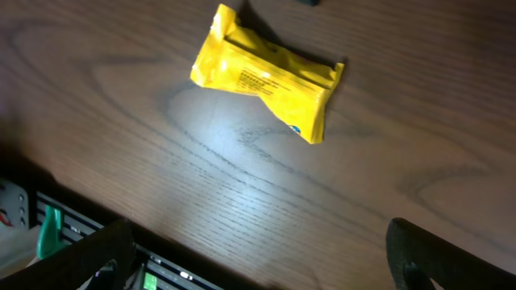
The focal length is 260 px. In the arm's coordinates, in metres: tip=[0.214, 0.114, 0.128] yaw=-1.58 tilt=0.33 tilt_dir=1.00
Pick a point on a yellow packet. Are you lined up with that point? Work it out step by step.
Yellow packet: at (243, 65)
Where the gripper would land: (302, 143)
Gap right in the picture ≈ -0.042 m
Gap up in the picture ≈ 0.065 m
Picture right, in the arm's axes = (cos(yaw), sin(yaw)) = (cos(-1.58), sin(-1.58)) = (-0.009, -1.000)
Picture up, in the arm's axes = (-sin(yaw), cos(yaw)) = (1.000, -0.009)
Move = gap right × picture right + gap up × picture up = -0.042 × (-0.009, -1.000) + 0.065 × (1.000, -0.009) = (0.065, 0.041) m
New position = tip + move = (0.214, 0.114) + (0.065, 0.041) = (0.279, 0.155) m
Length of the move = √(0.065² + 0.041²) = 0.077 m
Lined up (within 0.02 m)? 0.077 ≥ 0.02, so no
